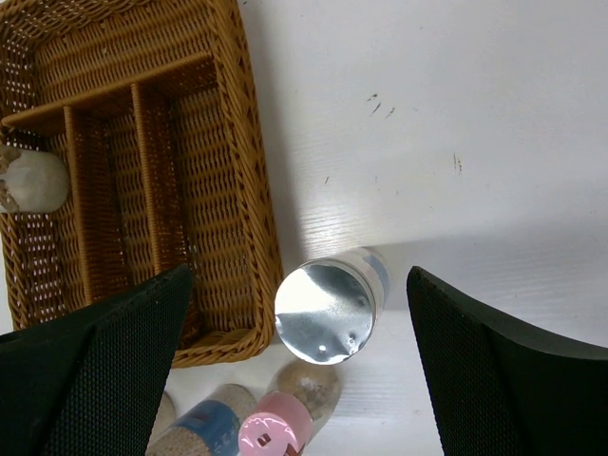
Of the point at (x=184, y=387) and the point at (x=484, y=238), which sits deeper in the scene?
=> the point at (x=184, y=387)
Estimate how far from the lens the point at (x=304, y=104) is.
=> 363 mm
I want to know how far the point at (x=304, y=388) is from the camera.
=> 306 mm
